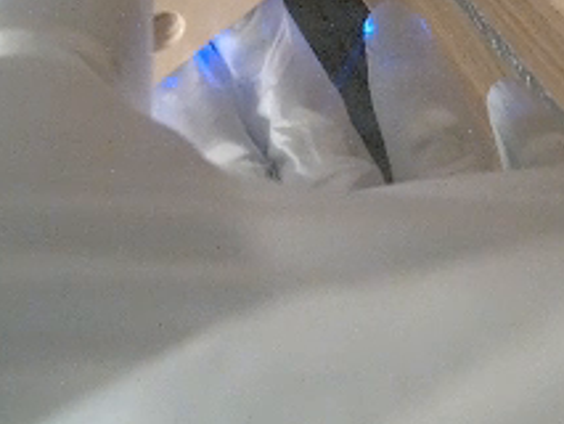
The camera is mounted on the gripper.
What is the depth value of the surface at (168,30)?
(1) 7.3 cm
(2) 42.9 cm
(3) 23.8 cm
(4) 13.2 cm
(4) 13.2 cm
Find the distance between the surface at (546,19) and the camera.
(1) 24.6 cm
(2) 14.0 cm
(1) 24.6 cm
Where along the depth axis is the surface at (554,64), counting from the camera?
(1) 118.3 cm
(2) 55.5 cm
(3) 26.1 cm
(3) 26.1 cm
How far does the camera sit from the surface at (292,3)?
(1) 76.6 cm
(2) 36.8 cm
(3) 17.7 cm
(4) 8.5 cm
(1) 76.6 cm
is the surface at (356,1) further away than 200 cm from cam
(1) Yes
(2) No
(2) No
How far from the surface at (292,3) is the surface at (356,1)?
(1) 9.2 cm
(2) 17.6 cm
(1) 9.2 cm
